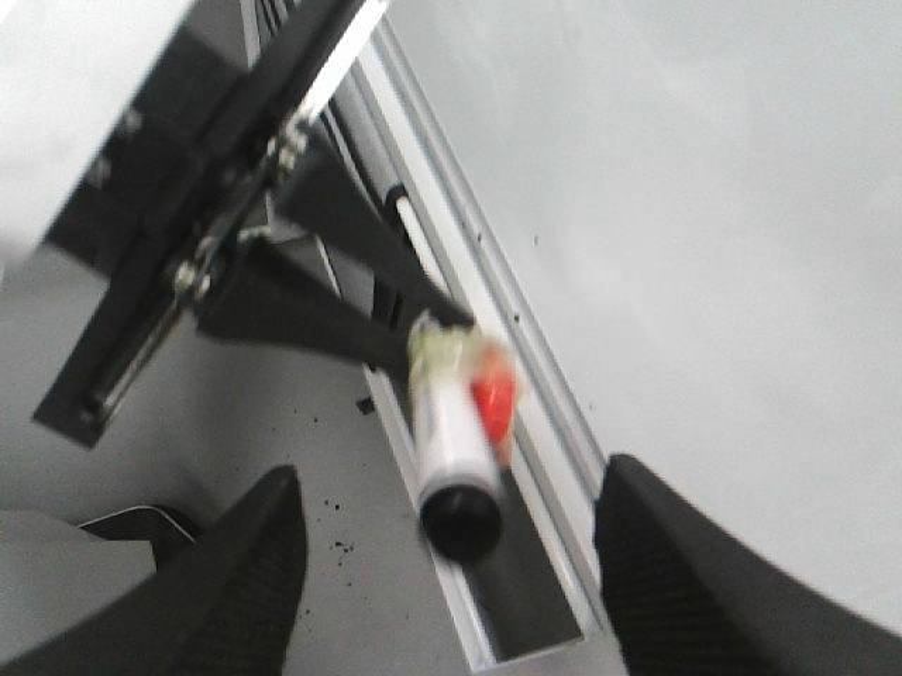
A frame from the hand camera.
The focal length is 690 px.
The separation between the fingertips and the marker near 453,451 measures 0.01 m.
